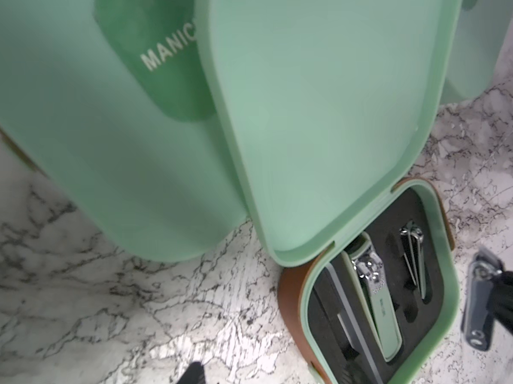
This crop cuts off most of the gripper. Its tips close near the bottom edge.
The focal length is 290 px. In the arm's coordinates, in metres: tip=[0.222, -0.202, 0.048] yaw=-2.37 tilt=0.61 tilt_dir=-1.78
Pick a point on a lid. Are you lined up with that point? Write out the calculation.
Lid: pixel (323, 38)
Going straight down, the gripper lands at: (223, 323)
Gap right in the picture: about 0.011 m
Gap up in the picture: about 0.096 m
Picture right, in the arm's axes = (cos(yaw), sin(yaw)) = (cos(-2.37), sin(-2.37)) = (-0.717, -0.697)
Picture up, in the arm's axes = (-sin(yaw), cos(yaw)) = (0.697, -0.717)
Move = gap right * picture right + gap up * picture up = 0.011 * (-0.717, -0.697) + 0.096 * (0.697, -0.717) = (0.059, -0.076) m
Goal = tip + move = (0.222, -0.202) + (0.059, -0.076) = (0.281, -0.278) m
Length of the move = sqrt(0.059^2 + (-0.076)^2) = 0.096 m
Lined up (within 0.02 m)? 0.096 >= 0.02, so no
